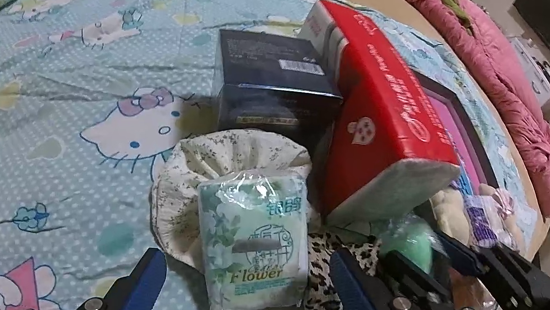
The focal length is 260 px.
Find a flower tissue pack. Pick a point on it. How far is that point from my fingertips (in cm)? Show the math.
Where the fingertips would meet: pixel (249, 250), depth ≈ 13.1 cm
Flower tissue pack: pixel (252, 246), depth ≈ 12.4 cm
Forward = object depth - fingertip depth = 12.4 - 13.1 = -0.7 cm
Right of the fingertips ≈ 0.1 cm
Down from the fingertips ≈ -0.3 cm
Total distance = √(forward² + right² + down²) = √((-0.7)² + 0.1² + (-0.3)²) = 0.8 cm
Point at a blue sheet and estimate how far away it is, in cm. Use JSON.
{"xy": [42, 98], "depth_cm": 15.8}
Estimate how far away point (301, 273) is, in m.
0.130
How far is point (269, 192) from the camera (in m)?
0.126
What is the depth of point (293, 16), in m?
0.312
